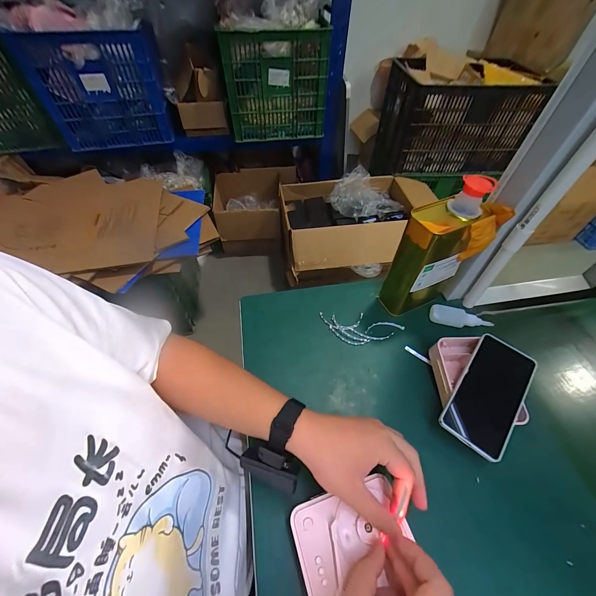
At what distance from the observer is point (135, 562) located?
254 mm

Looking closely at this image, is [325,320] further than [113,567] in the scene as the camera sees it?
Yes

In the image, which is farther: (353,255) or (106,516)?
(353,255)

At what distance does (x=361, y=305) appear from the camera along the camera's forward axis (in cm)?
53.3

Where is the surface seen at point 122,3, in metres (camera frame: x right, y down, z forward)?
(-0.606, -1.017, 0.953)

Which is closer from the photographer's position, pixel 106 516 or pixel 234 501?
pixel 106 516

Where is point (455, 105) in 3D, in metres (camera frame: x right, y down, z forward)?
(0.680, -0.834, 1.192)

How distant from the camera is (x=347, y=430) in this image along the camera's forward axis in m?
0.314

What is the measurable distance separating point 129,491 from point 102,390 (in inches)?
3.82

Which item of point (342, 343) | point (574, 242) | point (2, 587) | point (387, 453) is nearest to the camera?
point (2, 587)

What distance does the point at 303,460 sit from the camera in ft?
1.010

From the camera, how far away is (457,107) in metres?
1.203

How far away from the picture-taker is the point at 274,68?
1.071 meters

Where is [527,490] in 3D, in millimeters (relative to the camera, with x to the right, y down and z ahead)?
(308, 259, 371)

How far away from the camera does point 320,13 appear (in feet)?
3.748

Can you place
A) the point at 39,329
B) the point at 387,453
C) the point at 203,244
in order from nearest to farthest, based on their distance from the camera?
the point at 39,329
the point at 387,453
the point at 203,244

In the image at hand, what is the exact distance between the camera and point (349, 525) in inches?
12.32

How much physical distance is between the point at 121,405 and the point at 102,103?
4.529 feet

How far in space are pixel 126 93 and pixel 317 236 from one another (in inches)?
37.69

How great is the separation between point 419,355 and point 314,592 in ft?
1.105

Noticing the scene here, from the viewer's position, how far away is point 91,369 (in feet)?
0.841

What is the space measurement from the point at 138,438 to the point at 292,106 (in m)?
1.375

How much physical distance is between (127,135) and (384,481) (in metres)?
1.548
